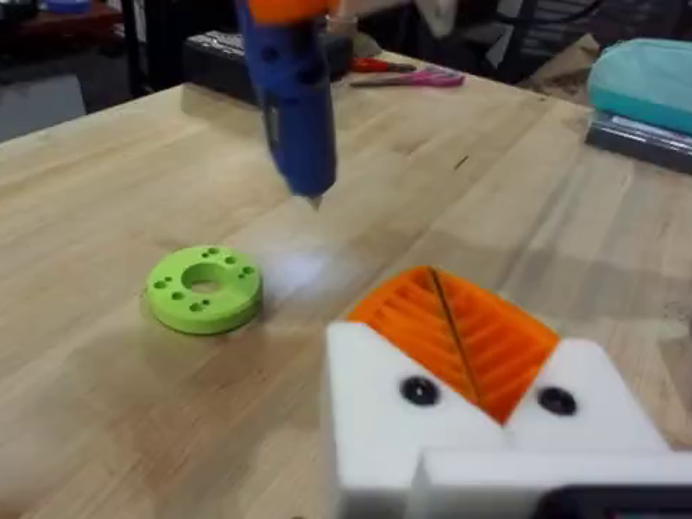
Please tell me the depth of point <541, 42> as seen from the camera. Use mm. Roughly 1641 mm.
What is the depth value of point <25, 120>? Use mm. Roughly 1374 mm.
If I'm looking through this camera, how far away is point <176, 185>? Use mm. Roughly 541 mm.
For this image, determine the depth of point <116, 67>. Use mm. Roughly 3162 mm.
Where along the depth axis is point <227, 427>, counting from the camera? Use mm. Roughly 324 mm.
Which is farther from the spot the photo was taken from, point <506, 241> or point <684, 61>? Point <684, 61>.
